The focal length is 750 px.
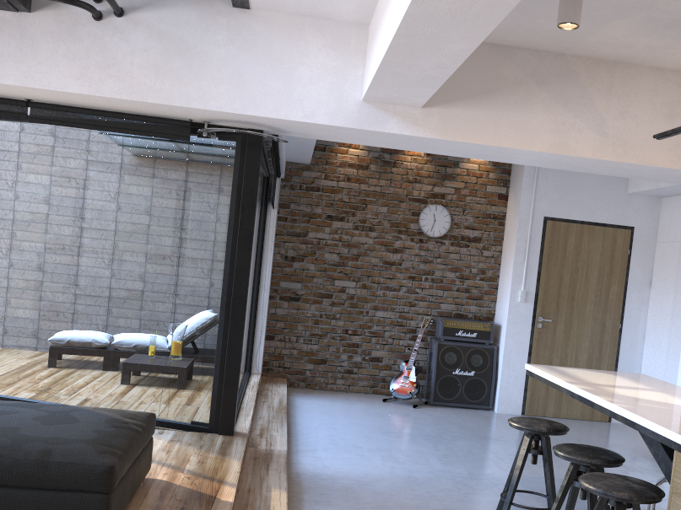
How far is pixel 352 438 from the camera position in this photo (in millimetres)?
6076

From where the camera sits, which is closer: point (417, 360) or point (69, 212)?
point (69, 212)

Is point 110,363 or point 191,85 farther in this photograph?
point 110,363

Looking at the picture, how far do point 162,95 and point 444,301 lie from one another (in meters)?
4.58

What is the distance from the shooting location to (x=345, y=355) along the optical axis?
26.8 feet

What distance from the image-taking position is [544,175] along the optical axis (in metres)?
7.84

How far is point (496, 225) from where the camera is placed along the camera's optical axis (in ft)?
27.1

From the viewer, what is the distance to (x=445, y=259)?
8.24m

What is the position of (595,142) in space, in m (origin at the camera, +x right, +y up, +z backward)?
(1.60, 0.71, -4.66)

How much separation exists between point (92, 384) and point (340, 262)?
347cm

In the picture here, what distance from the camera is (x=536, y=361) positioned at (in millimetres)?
7830

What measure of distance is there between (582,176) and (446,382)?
103 inches

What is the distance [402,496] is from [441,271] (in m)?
3.89

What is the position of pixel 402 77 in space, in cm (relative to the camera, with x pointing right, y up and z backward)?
(32, 91, -388)

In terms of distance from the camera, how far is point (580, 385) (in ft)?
13.2

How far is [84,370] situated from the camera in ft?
17.3

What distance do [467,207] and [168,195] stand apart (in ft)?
13.2

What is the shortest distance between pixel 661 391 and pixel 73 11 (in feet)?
13.0

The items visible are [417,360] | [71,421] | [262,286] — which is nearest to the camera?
[71,421]

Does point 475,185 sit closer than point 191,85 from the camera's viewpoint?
No

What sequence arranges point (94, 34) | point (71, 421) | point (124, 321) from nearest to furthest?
1. point (71, 421)
2. point (94, 34)
3. point (124, 321)

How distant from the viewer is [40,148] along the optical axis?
17.7 feet

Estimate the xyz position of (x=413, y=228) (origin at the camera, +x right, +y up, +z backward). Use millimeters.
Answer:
(798, 295, -8206)
